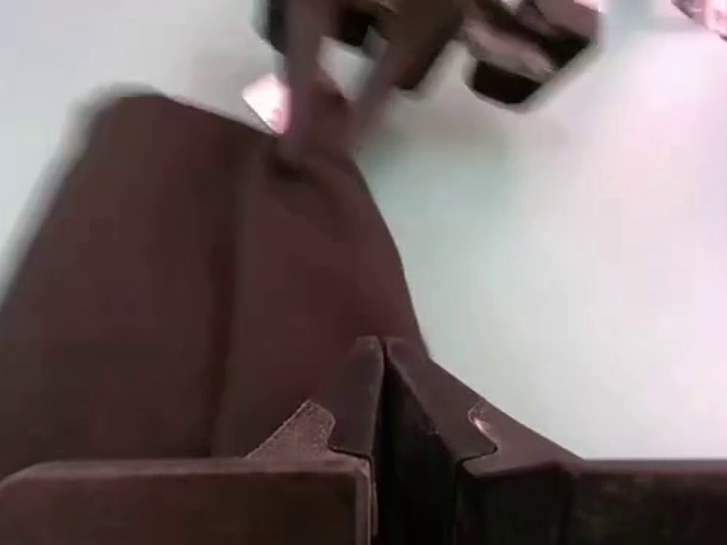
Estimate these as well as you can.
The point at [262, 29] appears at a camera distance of 217 millimeters.
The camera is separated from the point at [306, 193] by 203 millimeters.
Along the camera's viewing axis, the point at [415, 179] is 224 millimeters out.
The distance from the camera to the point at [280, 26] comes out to 210 millimeters.
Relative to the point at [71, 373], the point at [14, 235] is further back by 24 millimeters.
